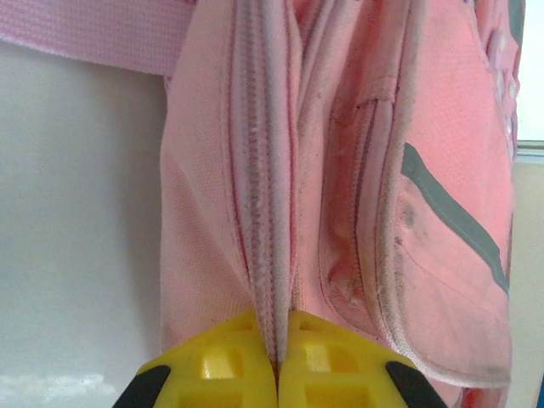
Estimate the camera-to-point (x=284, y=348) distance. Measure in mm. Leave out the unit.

69

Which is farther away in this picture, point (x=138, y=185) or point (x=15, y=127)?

point (x=138, y=185)

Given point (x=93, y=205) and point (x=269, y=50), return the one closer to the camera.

point (x=269, y=50)

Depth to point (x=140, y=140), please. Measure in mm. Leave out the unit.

137

